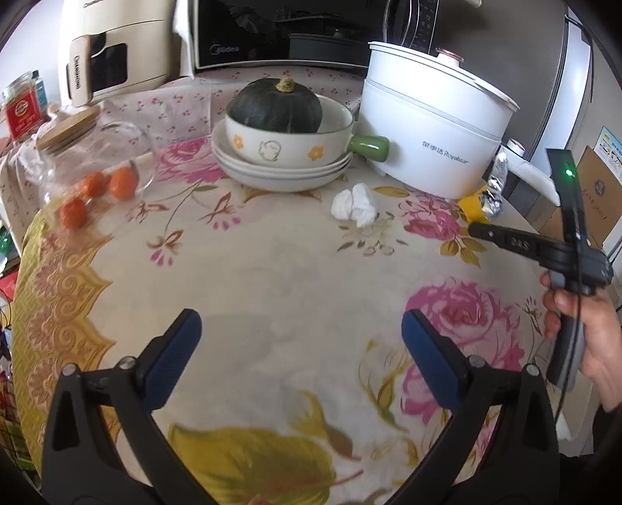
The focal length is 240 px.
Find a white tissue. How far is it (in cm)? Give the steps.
Pixel: (342, 204)
Opposite edges: (339, 219), (345, 190)
Span in pixels = sqrt((345 - 339)^2 + (219 - 190)^2) = 30 px
Actual span ≈ 2.9 cm
Distance from the camera = focal length * actual span / span in pixels = 240 * 2.9 / 30 = 23.2 cm
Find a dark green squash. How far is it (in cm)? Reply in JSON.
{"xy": [282, 106], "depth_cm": 20.2}
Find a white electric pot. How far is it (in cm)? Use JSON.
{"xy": [443, 120], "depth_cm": 20.0}
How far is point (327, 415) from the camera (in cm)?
12.3
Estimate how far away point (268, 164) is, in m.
0.23
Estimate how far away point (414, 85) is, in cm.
19.5
